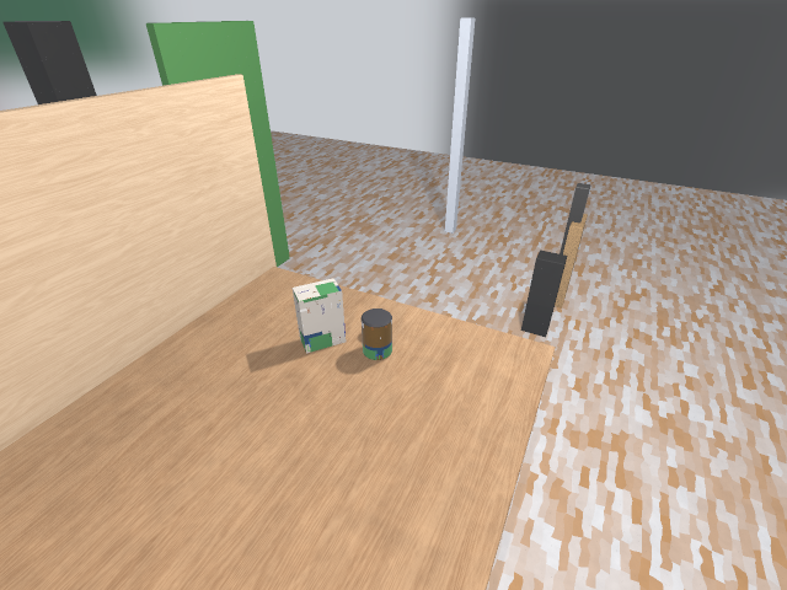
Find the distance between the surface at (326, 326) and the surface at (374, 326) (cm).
14
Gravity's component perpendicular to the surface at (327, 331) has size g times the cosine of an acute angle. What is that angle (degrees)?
90
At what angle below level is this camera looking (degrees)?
34
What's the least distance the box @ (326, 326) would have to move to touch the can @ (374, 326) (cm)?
5
